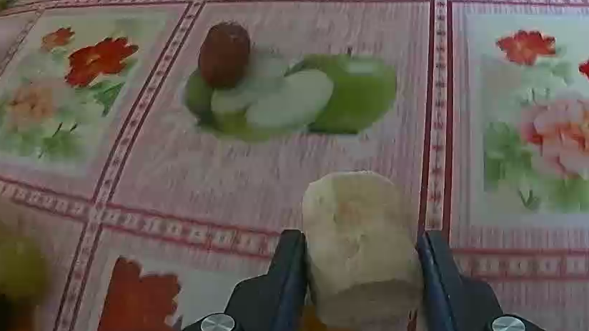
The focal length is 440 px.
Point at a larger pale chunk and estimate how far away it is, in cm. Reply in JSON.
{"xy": [354, 216], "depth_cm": 10.9}
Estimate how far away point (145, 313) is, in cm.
12.3
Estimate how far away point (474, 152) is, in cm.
14.8
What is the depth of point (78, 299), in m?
0.125
